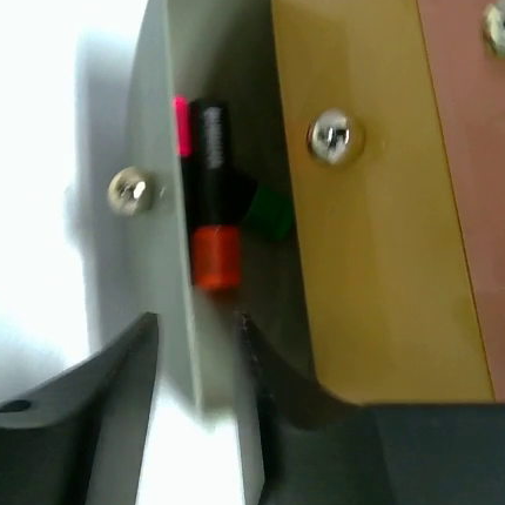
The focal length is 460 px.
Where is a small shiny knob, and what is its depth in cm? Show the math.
Pixel: (335, 134)
Edge pixels: (316, 119), (355, 158)
Size in the image = sqrt((355 - 316)**2 + (158 - 119)**2) = 55 px
True size ~ 2.2 cm
Distance from the camera = focal length * true size / size in the image = 460 * 2.2 / 55 = 18.4 cm
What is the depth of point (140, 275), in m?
0.258
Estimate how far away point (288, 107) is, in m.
0.226
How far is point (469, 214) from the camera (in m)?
0.143
